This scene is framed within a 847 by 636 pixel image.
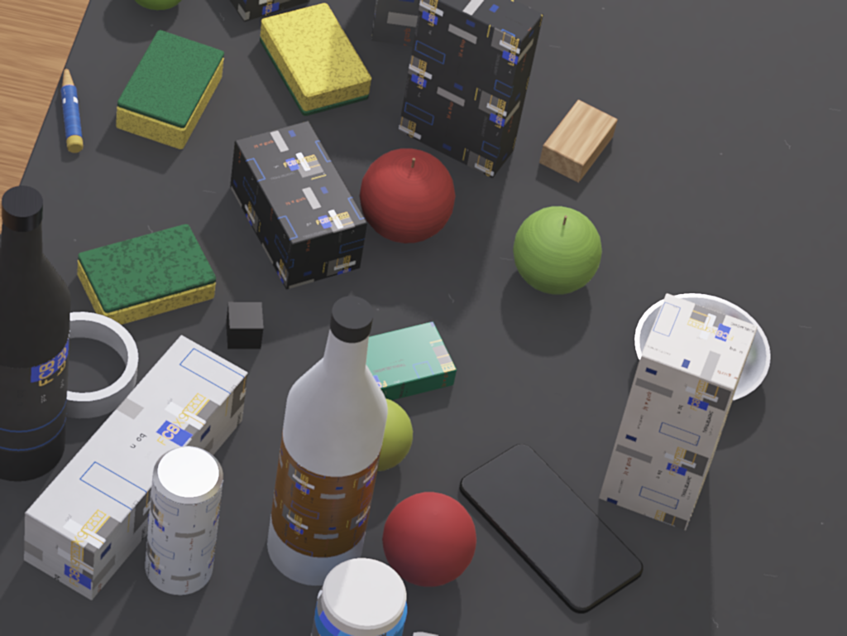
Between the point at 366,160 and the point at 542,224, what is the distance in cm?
19.8

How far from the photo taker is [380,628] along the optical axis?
2.131 m

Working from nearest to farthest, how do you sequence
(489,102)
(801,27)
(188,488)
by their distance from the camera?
1. (188,488)
2. (489,102)
3. (801,27)

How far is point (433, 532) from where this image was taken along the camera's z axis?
2231mm

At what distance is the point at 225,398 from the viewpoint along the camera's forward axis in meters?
2.293

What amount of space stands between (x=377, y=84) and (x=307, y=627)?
1.927 ft

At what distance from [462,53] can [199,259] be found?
0.947ft

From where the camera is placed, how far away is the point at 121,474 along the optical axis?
7.331 ft

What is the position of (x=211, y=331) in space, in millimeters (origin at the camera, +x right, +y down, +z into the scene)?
(-179, 11, 2417)

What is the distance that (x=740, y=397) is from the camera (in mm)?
2406

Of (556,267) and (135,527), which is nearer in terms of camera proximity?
(135,527)

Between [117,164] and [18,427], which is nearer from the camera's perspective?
[18,427]

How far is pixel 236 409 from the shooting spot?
7.651ft

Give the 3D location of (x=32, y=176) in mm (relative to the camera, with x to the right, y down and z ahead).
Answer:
(-340, -123, 2498)

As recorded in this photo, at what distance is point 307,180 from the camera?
96.52 inches

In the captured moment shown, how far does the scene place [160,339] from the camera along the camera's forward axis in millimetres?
2405

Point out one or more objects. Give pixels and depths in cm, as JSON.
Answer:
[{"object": "box", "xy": [470, 78], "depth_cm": 248.7}]

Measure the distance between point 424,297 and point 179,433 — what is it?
0.300 m
